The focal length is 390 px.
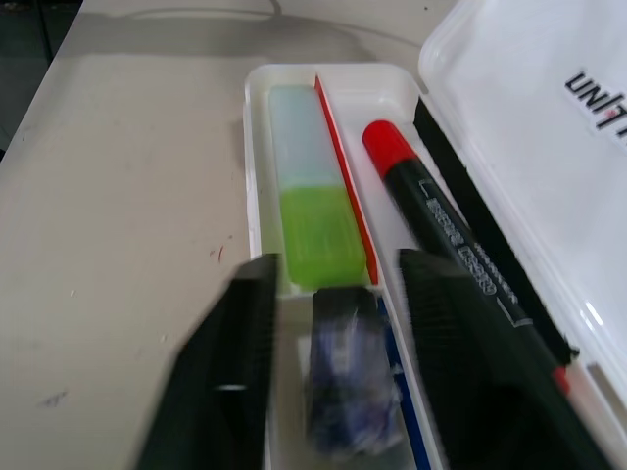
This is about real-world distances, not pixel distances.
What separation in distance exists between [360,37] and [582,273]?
8.14 inches

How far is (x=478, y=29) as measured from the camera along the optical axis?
0.168m

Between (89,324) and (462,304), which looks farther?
(89,324)

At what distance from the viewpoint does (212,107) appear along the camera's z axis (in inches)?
7.91

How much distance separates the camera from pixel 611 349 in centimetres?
10.7

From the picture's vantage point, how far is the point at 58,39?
237 millimetres

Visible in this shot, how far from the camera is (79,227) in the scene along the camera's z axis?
0.484ft

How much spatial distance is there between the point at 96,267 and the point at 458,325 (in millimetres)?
122

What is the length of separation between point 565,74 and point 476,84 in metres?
0.036

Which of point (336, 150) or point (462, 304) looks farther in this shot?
point (336, 150)

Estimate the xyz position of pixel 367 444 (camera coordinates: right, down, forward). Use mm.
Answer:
(14, 50, 91)

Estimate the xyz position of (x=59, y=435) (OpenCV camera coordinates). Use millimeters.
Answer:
(-67, 54, 103)

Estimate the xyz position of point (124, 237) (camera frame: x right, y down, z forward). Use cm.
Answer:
(-7.0, 0.1, 14.6)

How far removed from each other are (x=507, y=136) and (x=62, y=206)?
17.7cm

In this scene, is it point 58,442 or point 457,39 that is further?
point 457,39

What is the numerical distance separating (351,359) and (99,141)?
0.156 m

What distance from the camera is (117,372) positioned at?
4.50 inches

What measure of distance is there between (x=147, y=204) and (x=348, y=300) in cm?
9.6

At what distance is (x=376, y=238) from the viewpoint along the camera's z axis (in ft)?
0.497

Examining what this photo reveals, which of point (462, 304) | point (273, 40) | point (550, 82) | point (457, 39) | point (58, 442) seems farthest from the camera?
point (273, 40)

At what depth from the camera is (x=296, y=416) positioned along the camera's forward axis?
0.107m

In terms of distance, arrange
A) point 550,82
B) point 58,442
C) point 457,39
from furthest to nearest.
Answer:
1. point 457,39
2. point 550,82
3. point 58,442

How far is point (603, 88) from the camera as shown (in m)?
0.123
